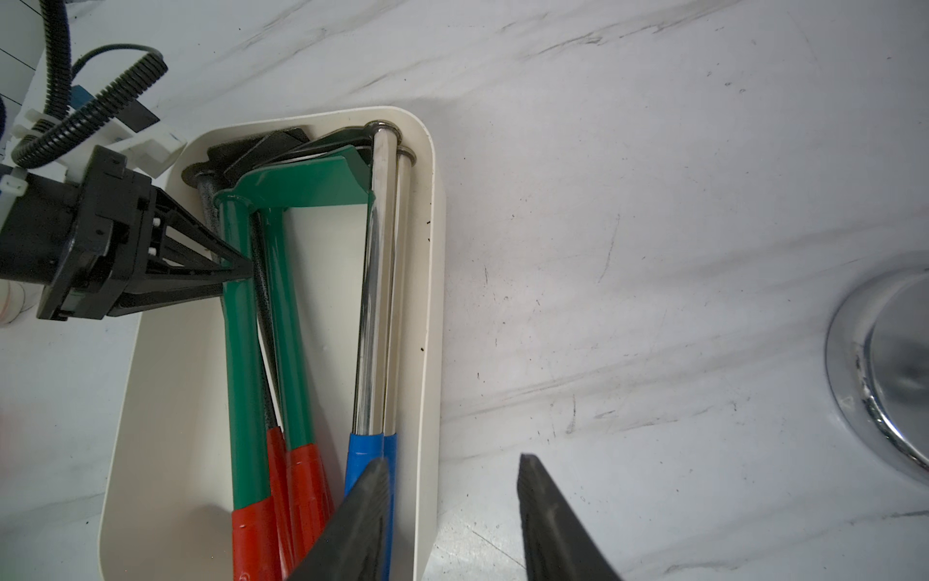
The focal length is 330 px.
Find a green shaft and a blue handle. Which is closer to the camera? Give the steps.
Green shaft: at (288, 342), depth: about 28.9 cm
Blue handle: at (366, 446), depth: about 23.7 cm
Compare the depths: 23.7 < 28.9
Closer: blue handle
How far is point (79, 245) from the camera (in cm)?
17.0
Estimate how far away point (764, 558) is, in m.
0.235
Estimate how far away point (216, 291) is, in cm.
27.1
